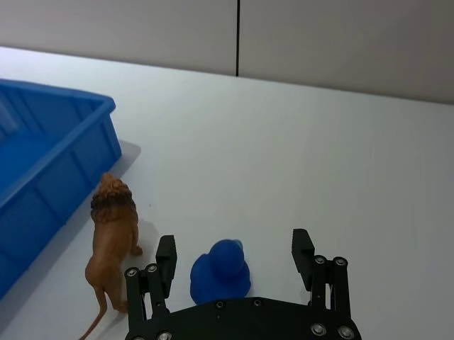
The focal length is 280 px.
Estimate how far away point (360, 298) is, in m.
0.220
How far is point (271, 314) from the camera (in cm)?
10.6
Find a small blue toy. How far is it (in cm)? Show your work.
Pixel: (220, 273)
Edges: (191, 275), (247, 266)
Size in the image = √((247 − 191)² + (275 − 266)²) = 57 px
Real size ≈ 4.3 cm
Distance = focal length × real size ÷ size in the image = 280 × 4.3 ÷ 57 = 21.1 cm
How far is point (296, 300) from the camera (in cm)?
22.0
